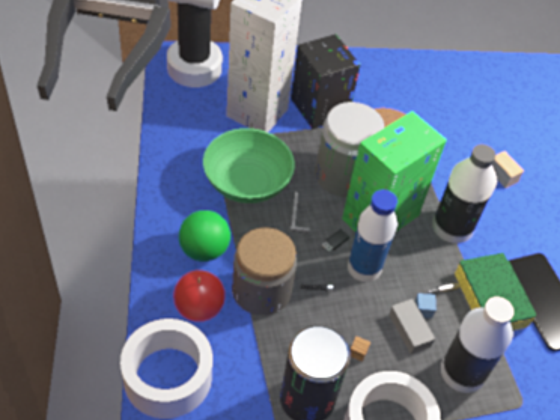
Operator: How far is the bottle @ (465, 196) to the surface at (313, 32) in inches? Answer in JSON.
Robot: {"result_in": 67.0}
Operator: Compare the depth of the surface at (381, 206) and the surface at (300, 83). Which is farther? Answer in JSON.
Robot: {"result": "surface at (300, 83)"}
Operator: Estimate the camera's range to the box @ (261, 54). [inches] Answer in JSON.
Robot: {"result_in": 42.6}
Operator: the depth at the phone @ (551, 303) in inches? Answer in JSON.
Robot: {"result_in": 41.3}
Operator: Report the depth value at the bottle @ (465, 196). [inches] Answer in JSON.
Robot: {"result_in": 40.4}
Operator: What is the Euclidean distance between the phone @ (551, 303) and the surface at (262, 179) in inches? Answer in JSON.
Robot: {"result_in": 16.8}
